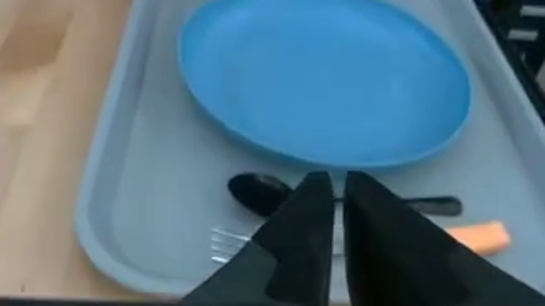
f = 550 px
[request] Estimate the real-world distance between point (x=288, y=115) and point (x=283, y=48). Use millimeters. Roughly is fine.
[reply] 95
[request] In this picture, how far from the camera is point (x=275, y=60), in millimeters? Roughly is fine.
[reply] 495
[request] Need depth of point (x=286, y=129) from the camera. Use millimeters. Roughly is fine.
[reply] 432
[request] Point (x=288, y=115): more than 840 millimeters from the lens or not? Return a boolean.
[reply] false
